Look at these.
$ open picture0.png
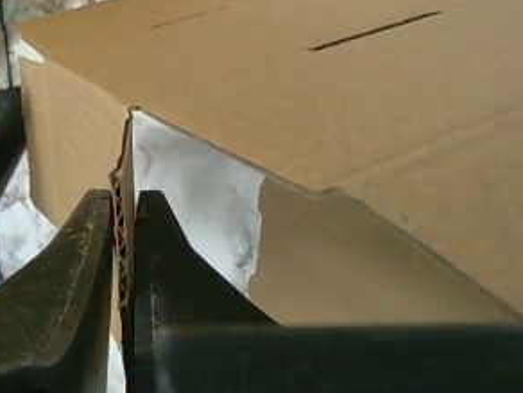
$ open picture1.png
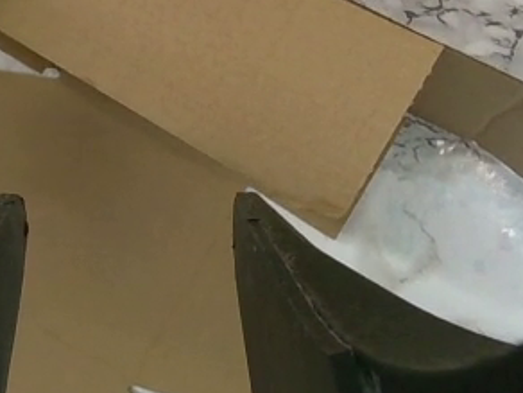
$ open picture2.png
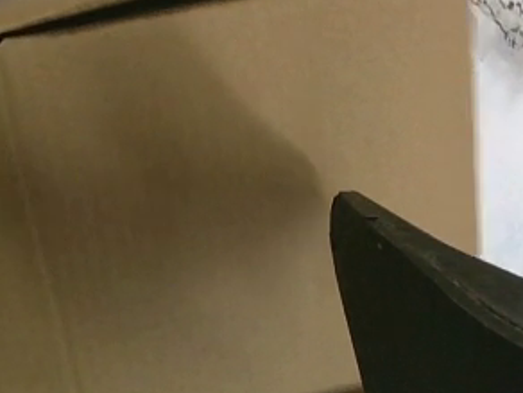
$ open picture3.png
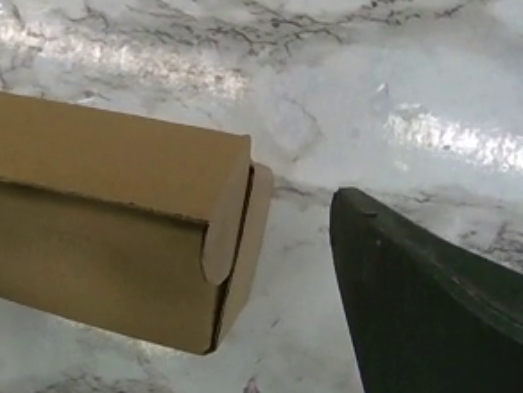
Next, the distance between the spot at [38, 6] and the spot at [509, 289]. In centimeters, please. That's roughly 29.6 cm.
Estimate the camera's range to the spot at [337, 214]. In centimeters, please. 15.1 cm or so.
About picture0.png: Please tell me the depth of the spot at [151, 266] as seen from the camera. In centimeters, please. I'd say 10.1 cm.
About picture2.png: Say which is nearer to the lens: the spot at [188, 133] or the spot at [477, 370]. The spot at [477, 370].
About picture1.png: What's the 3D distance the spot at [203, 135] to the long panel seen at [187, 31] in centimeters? Roughly 3.1 cm in a straight line.
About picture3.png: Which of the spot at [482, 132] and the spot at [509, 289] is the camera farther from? The more distant is the spot at [482, 132].
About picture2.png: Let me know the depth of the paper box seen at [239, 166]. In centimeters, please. The camera is 15.7 cm from the paper box seen at [239, 166].
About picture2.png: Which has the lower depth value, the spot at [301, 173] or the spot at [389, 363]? That would be the spot at [389, 363].
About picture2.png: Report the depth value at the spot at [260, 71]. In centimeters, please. Looks like 15.0 cm.
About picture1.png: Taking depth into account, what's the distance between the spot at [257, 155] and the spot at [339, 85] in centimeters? About 2.9 cm, straight-line.
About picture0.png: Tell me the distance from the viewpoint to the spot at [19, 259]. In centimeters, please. It's 58.1 cm away.
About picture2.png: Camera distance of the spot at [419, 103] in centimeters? Roughly 16.2 cm.
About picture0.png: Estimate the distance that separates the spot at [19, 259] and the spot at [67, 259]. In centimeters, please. ~51.2 cm
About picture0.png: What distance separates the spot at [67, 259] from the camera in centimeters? Maybe 10.3 cm.
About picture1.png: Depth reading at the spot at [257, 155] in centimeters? 19.3 cm from the camera.
